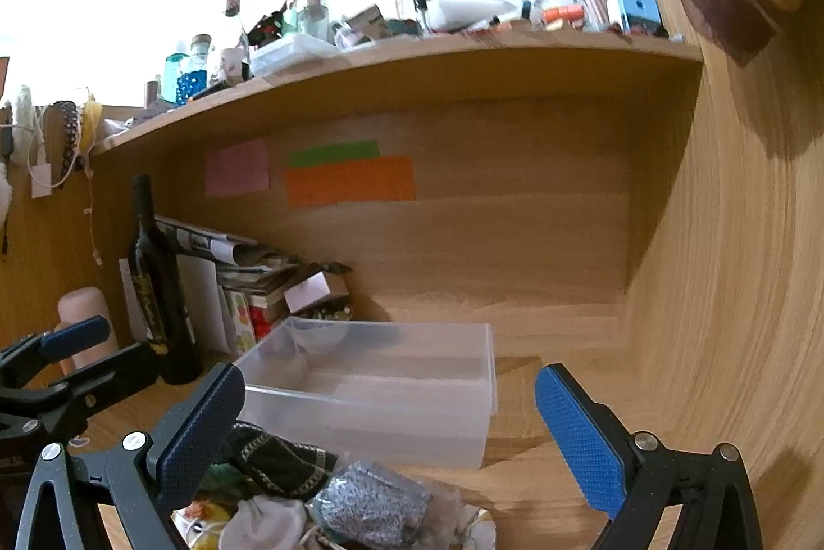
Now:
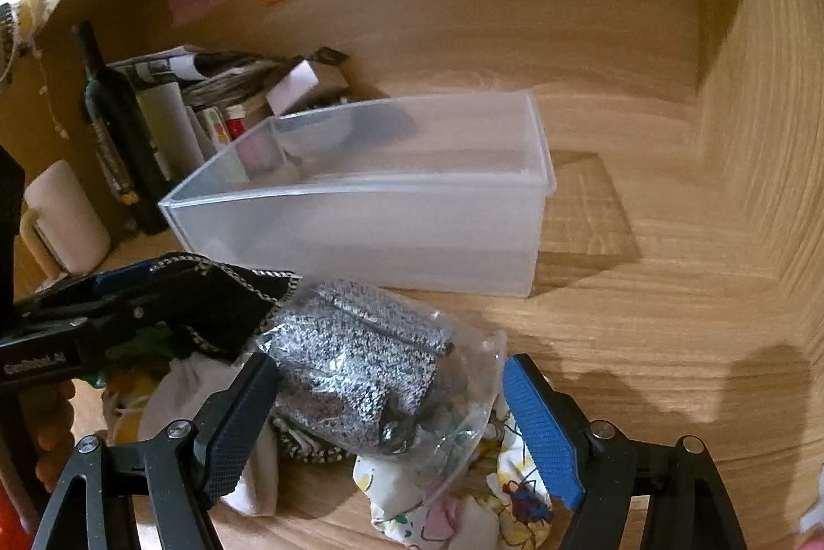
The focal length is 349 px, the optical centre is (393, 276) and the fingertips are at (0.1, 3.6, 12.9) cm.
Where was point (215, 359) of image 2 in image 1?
[275, 499]
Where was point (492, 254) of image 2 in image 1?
[458, 443]
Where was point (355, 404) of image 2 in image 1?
[389, 522]
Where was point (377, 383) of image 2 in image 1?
[400, 512]
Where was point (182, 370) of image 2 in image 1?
[249, 507]
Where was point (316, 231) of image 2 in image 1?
[329, 419]
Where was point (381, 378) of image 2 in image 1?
[402, 510]
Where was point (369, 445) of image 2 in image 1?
[395, 543]
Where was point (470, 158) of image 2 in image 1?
[441, 367]
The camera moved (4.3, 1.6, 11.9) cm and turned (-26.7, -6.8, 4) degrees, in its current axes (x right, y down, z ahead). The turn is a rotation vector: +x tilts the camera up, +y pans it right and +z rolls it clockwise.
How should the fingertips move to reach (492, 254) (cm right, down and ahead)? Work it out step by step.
Match in image 1: (458, 443)
Lens distortion: too large to triangulate
Depth by eye ≈ 17.1 cm
Right of the camera ≈ 5.0 cm
Down from the camera ≈ -1.1 cm
From the fingertips = (right, down, depth) - fingertips = (5.0, -1.1, 17.1) - (0.1, 3.6, 12.9) = (4.9, -4.7, 4.2) cm
Would the fingertips close on that exact spot? no
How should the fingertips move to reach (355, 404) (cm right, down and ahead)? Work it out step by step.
Match in image 1: (389, 522)
Lens distortion: noticeable, but triangulation still works here
With the camera's turn undone = (389, 522) rotated by (26.7, 6.8, -4) degrees = (438, 327)
Disparity in x = 438 - 355 = 83 px
Pixels from centre = 438 - 393 = 45 px
Depth = (focal length × move right - pixels from centre × move ahead) / disparity = (349 × 4.3 - 45 × 11.9) / 83 = (1500.7 - 535.5) / 83 = 965.2 / 83 = 11.6 cm
Right of the camera ≈ -1.3 cm
Down from the camera ≈ 4.5 cm
From the fingertips = (right, down, depth) - fingertips = (-1.3, 4.5, 11.6) - (0.1, 3.6, 12.9) = (-1.4, 0.9, -1.3) cm
Would the fingertips close on that exact spot? yes
